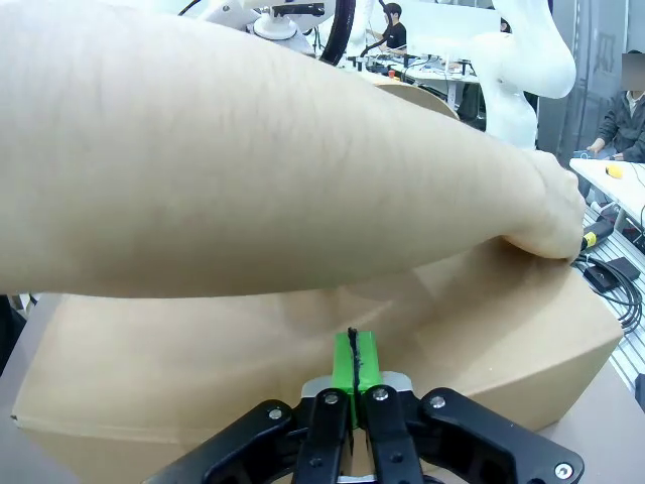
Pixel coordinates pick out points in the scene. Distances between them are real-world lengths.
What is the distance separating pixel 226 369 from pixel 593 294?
22.6 cm

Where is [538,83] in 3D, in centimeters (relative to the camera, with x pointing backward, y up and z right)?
(-51.2, 28.5, 38.0)

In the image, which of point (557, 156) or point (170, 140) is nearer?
point (170, 140)

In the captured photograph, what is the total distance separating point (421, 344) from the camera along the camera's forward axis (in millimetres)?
173

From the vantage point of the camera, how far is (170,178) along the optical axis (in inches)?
3.28

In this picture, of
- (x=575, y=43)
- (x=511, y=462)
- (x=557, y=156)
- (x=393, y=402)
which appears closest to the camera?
(x=511, y=462)

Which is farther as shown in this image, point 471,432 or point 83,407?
point 83,407

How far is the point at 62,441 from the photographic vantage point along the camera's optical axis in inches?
5.07

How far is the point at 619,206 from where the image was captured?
727 mm

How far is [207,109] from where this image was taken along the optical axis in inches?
3.31

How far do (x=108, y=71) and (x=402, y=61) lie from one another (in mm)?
2728

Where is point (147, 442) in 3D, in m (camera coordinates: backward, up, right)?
(-0.131, -0.085, -0.075)

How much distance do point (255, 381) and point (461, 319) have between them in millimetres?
112

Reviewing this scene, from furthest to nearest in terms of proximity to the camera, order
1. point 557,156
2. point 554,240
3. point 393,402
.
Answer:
point 557,156
point 554,240
point 393,402

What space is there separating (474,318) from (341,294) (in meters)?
0.08

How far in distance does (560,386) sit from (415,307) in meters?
0.11

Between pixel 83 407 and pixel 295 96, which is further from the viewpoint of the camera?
pixel 83 407

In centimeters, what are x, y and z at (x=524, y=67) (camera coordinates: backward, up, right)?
(-52.0, 31.7, 36.0)

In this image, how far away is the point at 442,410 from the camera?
0.09 metres

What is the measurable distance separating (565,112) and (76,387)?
3973 millimetres

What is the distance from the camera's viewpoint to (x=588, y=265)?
0.58m

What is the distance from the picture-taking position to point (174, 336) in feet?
0.58

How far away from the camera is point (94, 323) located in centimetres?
18.3
